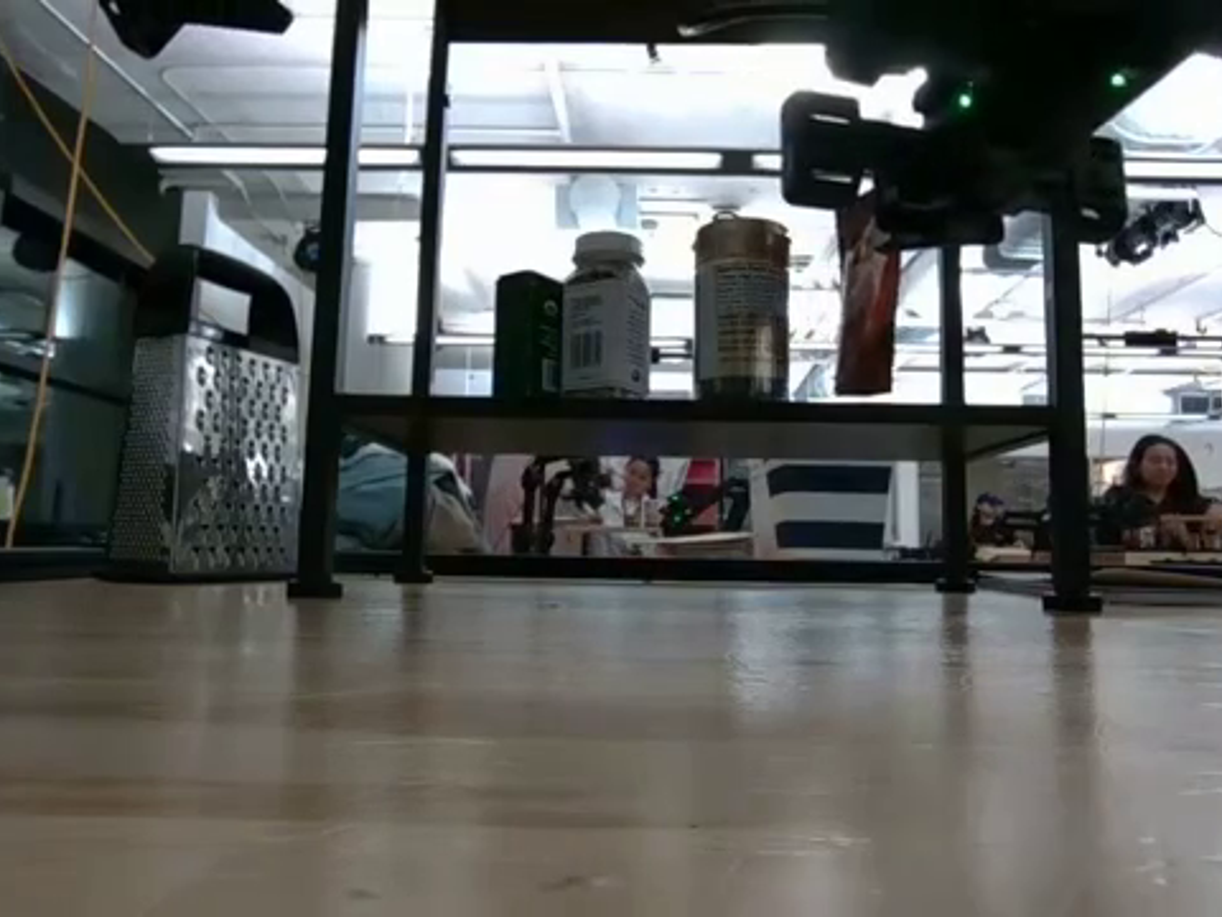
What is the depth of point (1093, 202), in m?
0.41
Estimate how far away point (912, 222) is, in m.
0.42
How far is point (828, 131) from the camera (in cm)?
38.5
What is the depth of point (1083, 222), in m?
0.41
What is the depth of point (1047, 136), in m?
0.34
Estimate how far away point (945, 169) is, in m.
0.38
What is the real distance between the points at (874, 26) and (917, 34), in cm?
1.6
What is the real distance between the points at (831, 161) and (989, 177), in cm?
7.0
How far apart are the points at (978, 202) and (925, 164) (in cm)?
3.1
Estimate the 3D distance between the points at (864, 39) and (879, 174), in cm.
12.2
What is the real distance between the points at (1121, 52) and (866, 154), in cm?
11.3
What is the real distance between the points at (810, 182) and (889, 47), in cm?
8.6
